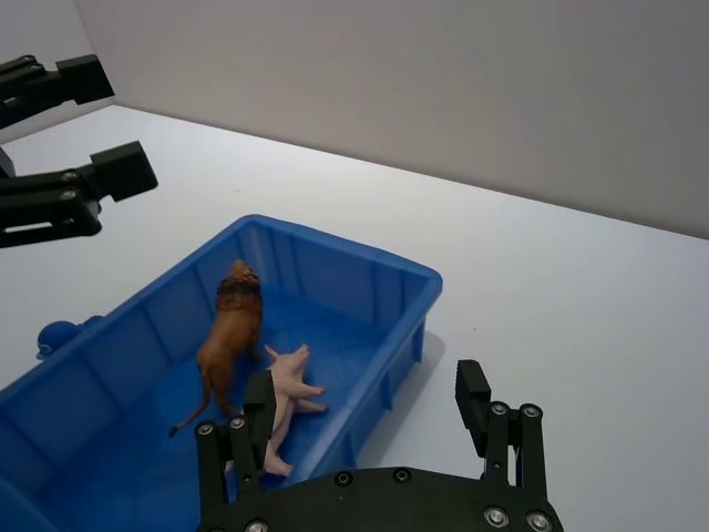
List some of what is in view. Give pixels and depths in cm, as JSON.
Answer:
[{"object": "lion", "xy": [227, 330], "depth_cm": 29.0}, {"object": "box", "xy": [366, 263], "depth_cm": 31.6}]

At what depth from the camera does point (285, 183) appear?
1.755 feet

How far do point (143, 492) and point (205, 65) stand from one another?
1.841 ft

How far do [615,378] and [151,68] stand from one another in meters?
0.738

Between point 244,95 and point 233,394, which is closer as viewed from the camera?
point 233,394

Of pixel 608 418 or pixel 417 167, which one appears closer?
pixel 608 418

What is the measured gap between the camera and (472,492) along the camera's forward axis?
105mm

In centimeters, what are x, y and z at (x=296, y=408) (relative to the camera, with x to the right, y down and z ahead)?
(-3.7, 9.4, 28.7)

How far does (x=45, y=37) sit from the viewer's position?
25.78 inches

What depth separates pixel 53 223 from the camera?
0.158m

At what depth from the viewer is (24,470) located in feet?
0.815

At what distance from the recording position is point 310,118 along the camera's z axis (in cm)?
58.1

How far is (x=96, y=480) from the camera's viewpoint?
262 mm

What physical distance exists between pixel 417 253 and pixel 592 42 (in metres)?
0.241

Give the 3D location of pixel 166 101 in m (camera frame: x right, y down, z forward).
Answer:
(-0.304, -0.270, 0.707)

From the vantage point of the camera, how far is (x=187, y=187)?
0.536m

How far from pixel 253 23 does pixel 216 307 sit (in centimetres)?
40.1

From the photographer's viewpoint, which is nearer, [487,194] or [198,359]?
[198,359]
